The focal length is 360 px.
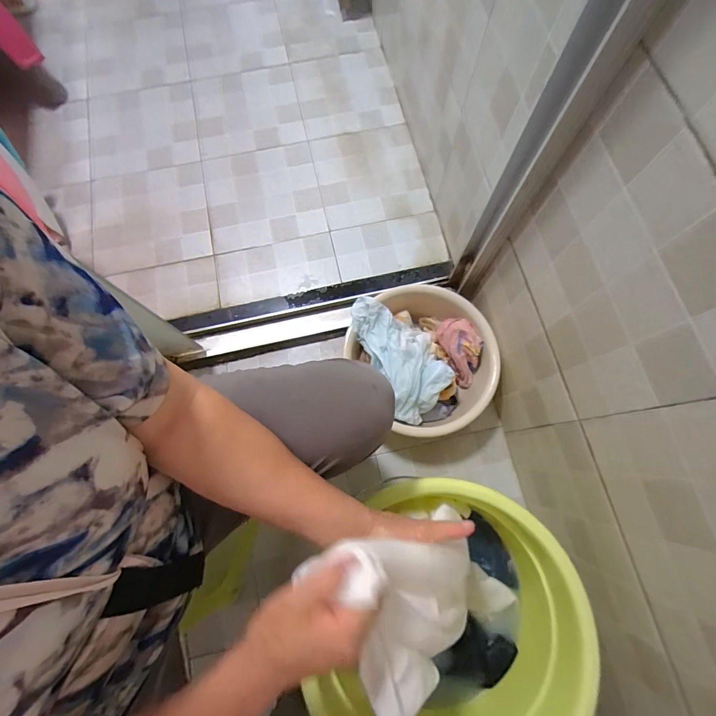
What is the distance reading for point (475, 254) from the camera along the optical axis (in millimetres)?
725

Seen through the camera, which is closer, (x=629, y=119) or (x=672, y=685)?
(x=629, y=119)

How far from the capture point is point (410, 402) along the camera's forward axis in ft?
2.33

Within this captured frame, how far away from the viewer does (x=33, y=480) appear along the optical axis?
0.20m

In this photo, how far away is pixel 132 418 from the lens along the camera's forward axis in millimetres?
272

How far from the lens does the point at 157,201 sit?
3.047 feet

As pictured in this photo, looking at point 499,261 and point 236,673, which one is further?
point 499,261

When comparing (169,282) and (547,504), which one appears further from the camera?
(169,282)

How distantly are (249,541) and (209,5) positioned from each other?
1442 millimetres

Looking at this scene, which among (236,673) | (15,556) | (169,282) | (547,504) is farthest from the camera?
(169,282)

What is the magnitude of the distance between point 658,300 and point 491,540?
43.7 centimetres

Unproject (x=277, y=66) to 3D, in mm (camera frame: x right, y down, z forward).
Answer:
(-224, -810, 993)

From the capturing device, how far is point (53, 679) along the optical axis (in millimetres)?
212

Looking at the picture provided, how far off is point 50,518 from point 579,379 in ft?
1.91

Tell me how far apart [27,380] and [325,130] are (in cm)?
103.5

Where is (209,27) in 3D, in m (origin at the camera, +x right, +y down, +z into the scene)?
(-0.432, -0.960, 1.039)

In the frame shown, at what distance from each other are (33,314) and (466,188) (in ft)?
2.57

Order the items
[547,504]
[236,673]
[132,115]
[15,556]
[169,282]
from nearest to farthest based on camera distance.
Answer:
[15,556]
[236,673]
[547,504]
[169,282]
[132,115]

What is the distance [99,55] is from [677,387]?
1562mm

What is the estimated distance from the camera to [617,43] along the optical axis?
0.33 meters

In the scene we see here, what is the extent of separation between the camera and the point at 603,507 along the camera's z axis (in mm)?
529

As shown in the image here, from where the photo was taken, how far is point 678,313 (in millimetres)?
346

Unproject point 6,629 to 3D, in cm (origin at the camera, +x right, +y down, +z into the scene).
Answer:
(-18.7, 14.4, 19.0)
